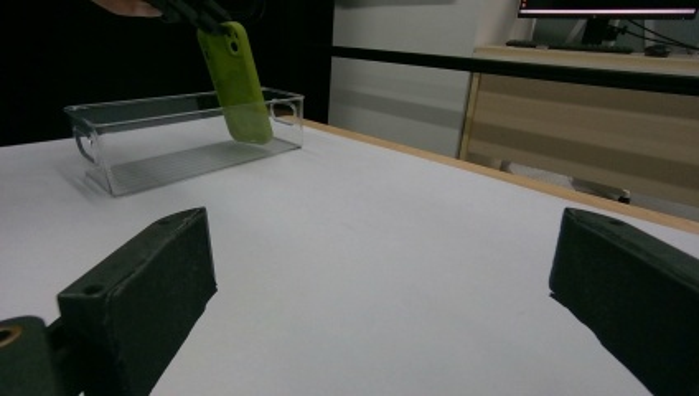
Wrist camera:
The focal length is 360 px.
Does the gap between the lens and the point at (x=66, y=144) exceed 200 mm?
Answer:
yes
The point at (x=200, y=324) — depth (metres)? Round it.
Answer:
0.21 m
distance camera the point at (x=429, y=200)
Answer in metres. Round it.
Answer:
0.38 m
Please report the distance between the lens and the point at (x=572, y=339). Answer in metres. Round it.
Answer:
0.21 m
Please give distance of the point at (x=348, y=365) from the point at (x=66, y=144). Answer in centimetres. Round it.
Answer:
54 cm
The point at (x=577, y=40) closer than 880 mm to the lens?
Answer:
no
